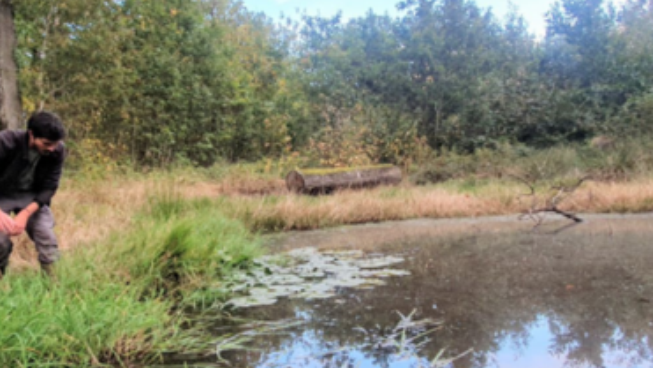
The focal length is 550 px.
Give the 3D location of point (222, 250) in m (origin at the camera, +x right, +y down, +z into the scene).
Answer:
(-0.89, 0.58, 4.66)

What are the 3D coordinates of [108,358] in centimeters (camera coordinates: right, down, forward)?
(-102, 82, 250)

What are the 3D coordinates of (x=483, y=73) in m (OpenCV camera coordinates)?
(4.85, -3.39, 17.74)

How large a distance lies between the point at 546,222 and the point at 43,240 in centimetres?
617

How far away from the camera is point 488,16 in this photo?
18573mm

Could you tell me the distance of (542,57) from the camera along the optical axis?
61.2 ft

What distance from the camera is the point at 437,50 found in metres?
17.5

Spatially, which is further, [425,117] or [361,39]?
[361,39]

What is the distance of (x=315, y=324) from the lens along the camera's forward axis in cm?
313

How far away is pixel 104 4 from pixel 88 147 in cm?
381

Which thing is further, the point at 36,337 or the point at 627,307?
the point at 627,307

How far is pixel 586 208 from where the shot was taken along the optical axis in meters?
8.30

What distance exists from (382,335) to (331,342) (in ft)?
0.91

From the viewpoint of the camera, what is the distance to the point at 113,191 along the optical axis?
7.41 metres

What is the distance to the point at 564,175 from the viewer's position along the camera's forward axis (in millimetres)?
12196

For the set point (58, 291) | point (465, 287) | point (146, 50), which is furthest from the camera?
point (146, 50)

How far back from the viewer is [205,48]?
1957 cm

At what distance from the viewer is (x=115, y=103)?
15.7 metres

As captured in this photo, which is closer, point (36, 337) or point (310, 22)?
point (36, 337)

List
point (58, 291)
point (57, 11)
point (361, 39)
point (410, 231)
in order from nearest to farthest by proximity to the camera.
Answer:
point (58, 291)
point (410, 231)
point (57, 11)
point (361, 39)

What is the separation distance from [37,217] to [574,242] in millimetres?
4936

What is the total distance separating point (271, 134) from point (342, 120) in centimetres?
575

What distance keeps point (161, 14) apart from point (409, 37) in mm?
7843
